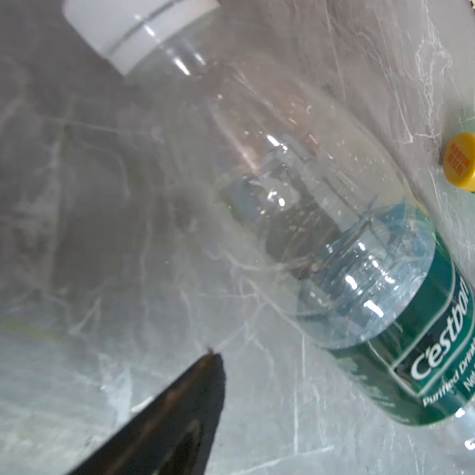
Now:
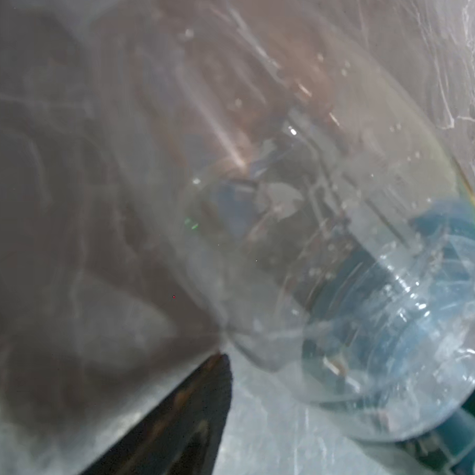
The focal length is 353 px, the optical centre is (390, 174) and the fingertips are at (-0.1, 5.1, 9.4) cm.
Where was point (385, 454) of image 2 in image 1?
[350, 362]
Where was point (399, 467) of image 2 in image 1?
[362, 373]
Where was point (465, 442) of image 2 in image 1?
[402, 349]
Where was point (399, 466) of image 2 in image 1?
[361, 372]
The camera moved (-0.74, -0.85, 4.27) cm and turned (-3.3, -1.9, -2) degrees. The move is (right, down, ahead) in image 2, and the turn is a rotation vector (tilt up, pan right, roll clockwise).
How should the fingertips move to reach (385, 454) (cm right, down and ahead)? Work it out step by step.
Match in image 1: (350, 362)
Lens distortion: small
With the camera's turn undone = (350, 362) rotated by (3.3, 1.9, 2) degrees = (357, 335)
Parallax in y = 335 − 454 = -119 px
Pixels from centre = 335 − 174 = 161 px
Depth = (focal length × move down − pixels from centre × move ahead) ÷ parallax = (353 × (-0.85) − 161 × 4.27) ÷ (-119) = (-300.05 − 687.47) ÷ (-119) = -987.52 ÷ (-119) = 8.3 cm
Right of the camera ≈ -0.1 cm
Down from the camera ≈ 6.2 cm
From the fingertips = (right, down, depth) − fingertips = (-0.1, 6.2, 8.3) − (-0.1, 5.1, 9.4) = (0.0, 1.1, -1.1) cm
Between the fingers? yes
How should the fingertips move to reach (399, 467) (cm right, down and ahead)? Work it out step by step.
Match in image 1: (362, 373)
Lens distortion: small
With the camera's turn undone = (362, 373) rotated by (3.3, 1.9, 2) degrees = (368, 346)
Parallax in y = 346 − 467 = -121 px
Pixels from centre = 346 − 174 = 172 px
Depth = (focal length × move down − pixels from centre × move ahead) ÷ parallax = (353 × (-0.85) − 172 × 4.27) ÷ (-121) = (-300.05 − 734.44) ÷ (-121) = -1034.49 ÷ (-121) = 8.5 cm
Right of the camera ≈ 0.2 cm
Down from the camera ≈ 6.6 cm
From the fingertips = (right, down, depth) − fingertips = (0.2, 6.6, 8.5) − (-0.1, 5.1, 9.4) = (0.3, 1.5, -0.9) cm
Between the fingers? yes
